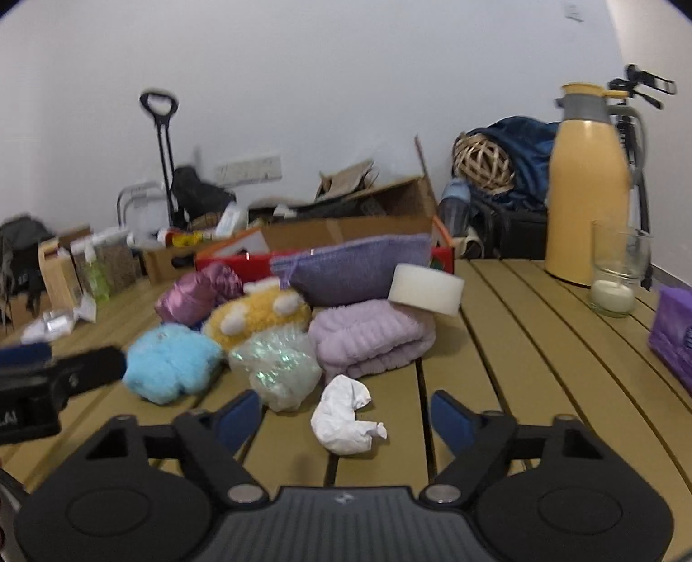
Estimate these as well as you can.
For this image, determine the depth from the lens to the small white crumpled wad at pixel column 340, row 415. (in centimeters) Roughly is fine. ~19 centimeters.
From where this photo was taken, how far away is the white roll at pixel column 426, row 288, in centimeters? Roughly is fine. ~26 centimeters.
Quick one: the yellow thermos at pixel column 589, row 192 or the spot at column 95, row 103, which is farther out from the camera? The spot at column 95, row 103.
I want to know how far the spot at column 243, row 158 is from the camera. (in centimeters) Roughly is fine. ~111 centimeters.
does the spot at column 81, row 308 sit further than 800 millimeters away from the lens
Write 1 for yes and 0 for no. 0
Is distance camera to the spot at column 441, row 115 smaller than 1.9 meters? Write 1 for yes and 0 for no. 1
